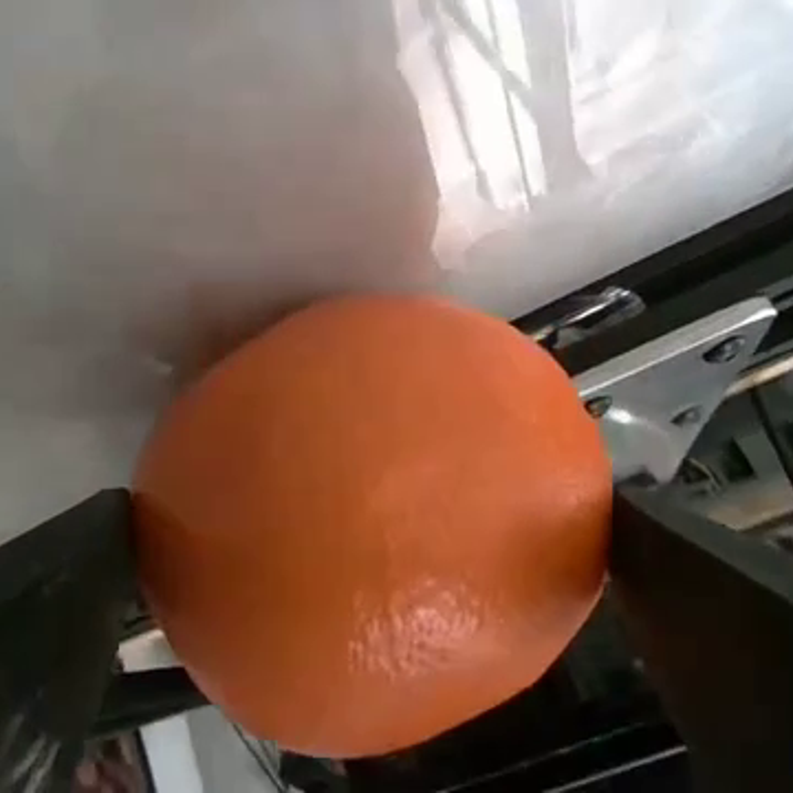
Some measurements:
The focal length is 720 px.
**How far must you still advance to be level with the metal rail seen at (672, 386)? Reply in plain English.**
The metal rail seen at (672, 386) lies ahead of the gripper tips, along the gripper axis, by 6.5 centimetres.

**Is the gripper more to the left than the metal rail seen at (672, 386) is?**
yes

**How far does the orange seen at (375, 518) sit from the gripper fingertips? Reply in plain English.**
The Euclidean distance from the gripper fingertips to the orange seen at (375, 518) is 2.1 centimetres.

